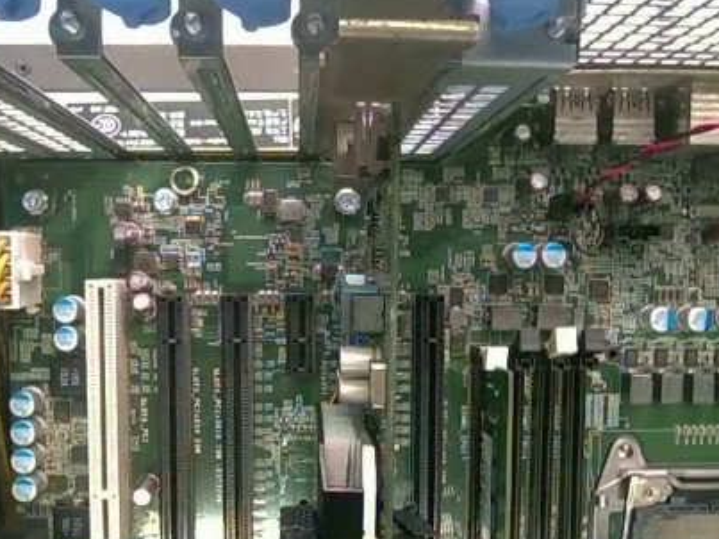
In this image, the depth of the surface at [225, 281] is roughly 226 mm.
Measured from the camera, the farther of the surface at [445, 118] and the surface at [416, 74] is the surface at [445, 118].
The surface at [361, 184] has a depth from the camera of 228 mm.
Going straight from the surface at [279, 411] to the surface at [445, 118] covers 111 mm.
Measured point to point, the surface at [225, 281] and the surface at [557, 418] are 118 mm apart.
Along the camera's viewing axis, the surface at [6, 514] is 216 mm out.
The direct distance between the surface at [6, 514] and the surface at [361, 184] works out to 157 mm.
